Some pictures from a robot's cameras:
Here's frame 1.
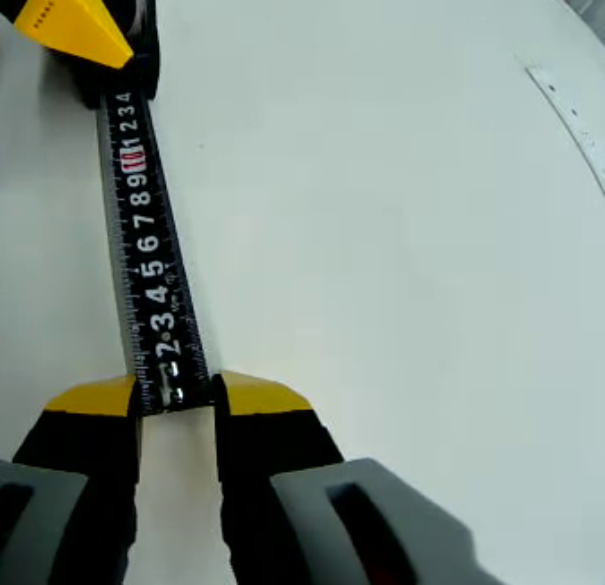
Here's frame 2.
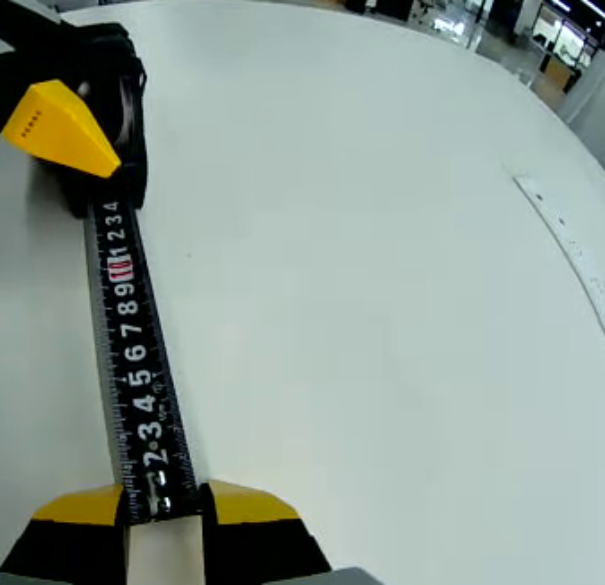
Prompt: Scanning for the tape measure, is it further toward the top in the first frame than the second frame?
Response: yes

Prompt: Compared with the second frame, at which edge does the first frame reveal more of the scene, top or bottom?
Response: bottom

